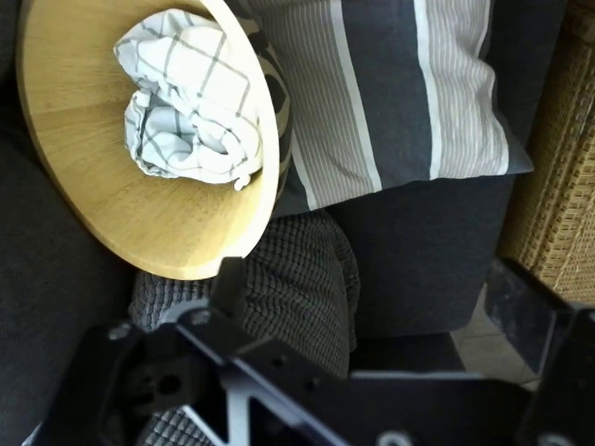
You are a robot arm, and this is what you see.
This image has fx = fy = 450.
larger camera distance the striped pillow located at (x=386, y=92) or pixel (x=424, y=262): pixel (x=424, y=262)
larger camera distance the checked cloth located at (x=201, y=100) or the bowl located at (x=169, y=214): bowl
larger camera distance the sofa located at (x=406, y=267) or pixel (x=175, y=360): sofa located at (x=406, y=267)
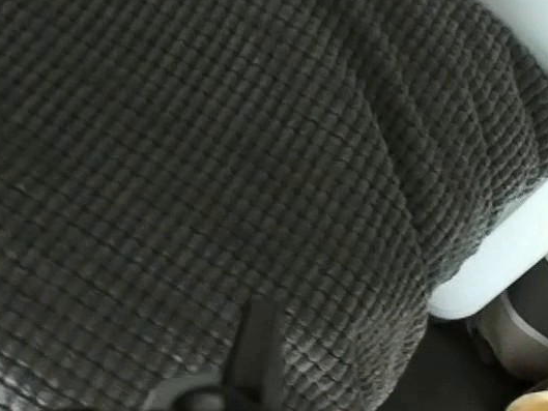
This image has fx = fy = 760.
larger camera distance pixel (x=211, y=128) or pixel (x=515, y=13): pixel (x=515, y=13)
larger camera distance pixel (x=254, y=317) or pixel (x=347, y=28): pixel (x=347, y=28)
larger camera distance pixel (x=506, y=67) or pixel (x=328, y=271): pixel (x=506, y=67)
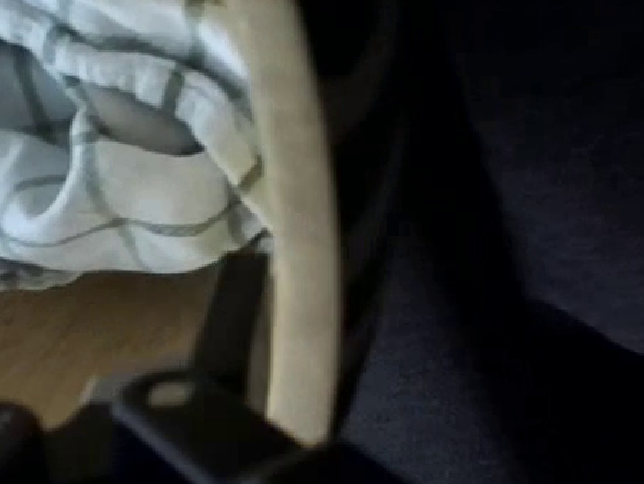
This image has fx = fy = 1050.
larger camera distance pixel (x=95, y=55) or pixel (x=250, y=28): pixel (x=95, y=55)
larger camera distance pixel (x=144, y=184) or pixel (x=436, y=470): pixel (x=436, y=470)
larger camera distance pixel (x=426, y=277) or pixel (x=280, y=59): pixel (x=426, y=277)
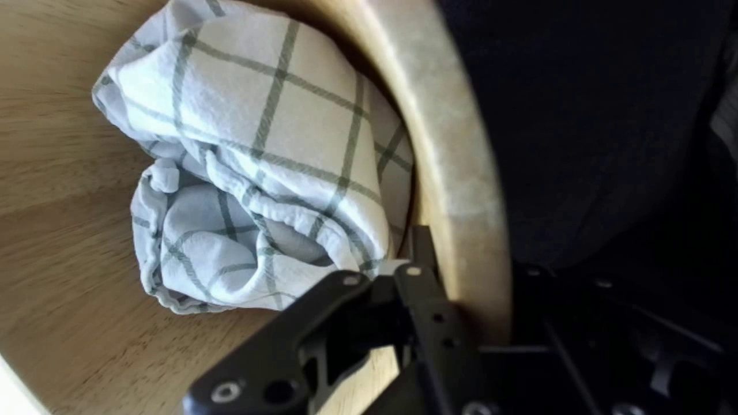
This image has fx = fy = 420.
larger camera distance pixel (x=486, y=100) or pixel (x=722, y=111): pixel (x=722, y=111)
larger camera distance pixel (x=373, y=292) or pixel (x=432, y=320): pixel (x=373, y=292)
